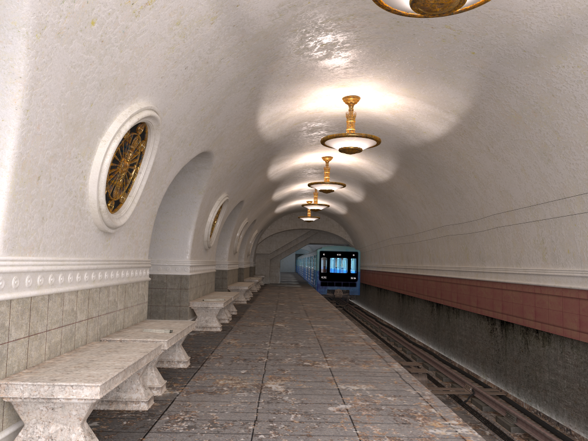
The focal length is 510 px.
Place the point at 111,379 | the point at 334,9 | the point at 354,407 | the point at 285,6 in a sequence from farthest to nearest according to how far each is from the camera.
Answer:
the point at 334,9 > the point at 285,6 > the point at 354,407 > the point at 111,379

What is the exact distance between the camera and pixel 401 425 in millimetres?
3923

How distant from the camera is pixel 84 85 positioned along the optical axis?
3481 millimetres

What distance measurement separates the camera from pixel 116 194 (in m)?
4.68

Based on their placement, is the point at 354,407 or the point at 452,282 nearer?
the point at 354,407

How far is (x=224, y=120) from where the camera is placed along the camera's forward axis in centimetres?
702

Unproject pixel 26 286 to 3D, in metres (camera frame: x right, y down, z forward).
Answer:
(-1.72, 0.43, 3.28)

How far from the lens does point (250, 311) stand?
12.6 m

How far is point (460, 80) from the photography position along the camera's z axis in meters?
6.90

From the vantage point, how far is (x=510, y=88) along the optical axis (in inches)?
251

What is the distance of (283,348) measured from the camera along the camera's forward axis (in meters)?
7.29

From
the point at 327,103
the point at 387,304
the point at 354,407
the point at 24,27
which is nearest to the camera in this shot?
the point at 24,27

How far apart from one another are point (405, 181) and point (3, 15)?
36.0 ft

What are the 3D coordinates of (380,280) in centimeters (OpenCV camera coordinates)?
(353, 245, 2078)

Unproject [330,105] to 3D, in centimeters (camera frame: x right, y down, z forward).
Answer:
(64, -201, 892)

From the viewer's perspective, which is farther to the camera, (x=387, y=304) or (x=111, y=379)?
(x=387, y=304)

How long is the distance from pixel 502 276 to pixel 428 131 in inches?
115

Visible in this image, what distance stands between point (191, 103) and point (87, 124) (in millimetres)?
1953

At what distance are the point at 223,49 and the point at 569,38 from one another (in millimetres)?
3413

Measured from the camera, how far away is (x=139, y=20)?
3.64 metres

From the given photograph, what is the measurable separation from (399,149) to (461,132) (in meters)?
2.63

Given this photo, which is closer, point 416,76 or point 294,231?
point 416,76

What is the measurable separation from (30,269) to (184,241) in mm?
5673
